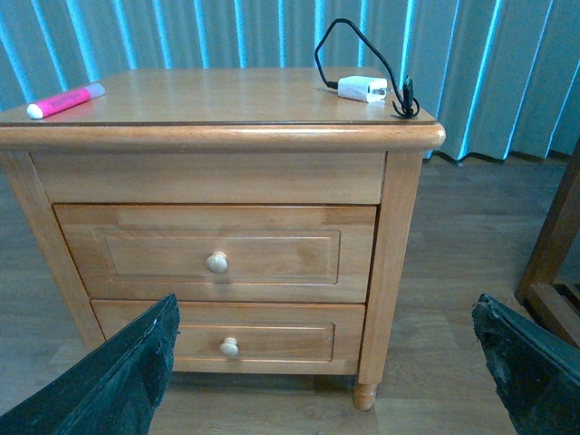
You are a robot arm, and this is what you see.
- farther from camera (the point at 492,202 vs the point at 138,375): The point at 492,202.
- the point at 207,287 distance to camera: 462 millimeters.
- the point at 207,287 → the point at 25,209 length: 226 millimeters.
- d(the point at 138,375, the point at 104,66): 1428 millimeters.
